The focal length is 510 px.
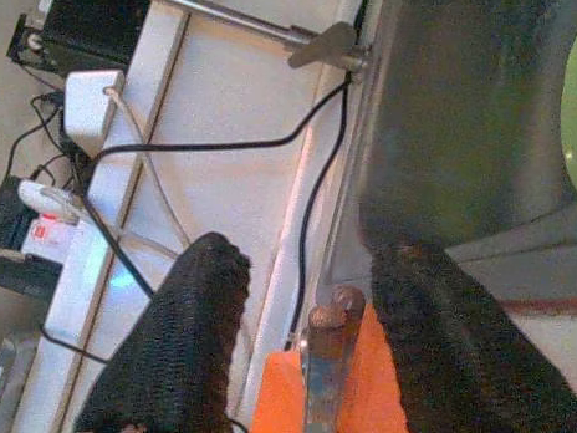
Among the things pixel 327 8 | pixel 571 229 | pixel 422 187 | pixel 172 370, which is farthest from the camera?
pixel 327 8

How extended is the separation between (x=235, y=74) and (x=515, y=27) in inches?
11.54

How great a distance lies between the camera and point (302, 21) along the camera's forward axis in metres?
0.601

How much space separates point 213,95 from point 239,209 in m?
0.132

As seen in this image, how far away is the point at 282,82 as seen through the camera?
57.6cm

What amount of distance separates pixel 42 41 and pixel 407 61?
45.7 cm

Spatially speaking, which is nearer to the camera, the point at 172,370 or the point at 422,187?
the point at 172,370

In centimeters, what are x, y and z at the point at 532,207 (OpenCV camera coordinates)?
(21.5, -0.8, 45.1)

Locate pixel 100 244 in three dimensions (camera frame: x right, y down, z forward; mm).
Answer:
(-187, 28, 489)

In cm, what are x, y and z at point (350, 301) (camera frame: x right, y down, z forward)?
(1.2, 1.7, 10.2)

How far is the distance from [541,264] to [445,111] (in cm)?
33.8

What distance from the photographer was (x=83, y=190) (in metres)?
0.502

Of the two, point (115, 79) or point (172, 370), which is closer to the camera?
point (172, 370)

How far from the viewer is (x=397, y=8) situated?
1.666 feet

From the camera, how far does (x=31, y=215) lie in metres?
0.539

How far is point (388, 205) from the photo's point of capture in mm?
446

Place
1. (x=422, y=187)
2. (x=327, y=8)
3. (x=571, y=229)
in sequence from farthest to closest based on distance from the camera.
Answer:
(x=327, y=8) > (x=422, y=187) > (x=571, y=229)

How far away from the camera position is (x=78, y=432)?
0.195 ft

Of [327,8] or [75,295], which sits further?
[327,8]

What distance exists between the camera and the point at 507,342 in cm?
6.9

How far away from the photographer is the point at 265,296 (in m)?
0.530

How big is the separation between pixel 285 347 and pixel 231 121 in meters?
0.250

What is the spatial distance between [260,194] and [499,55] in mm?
278
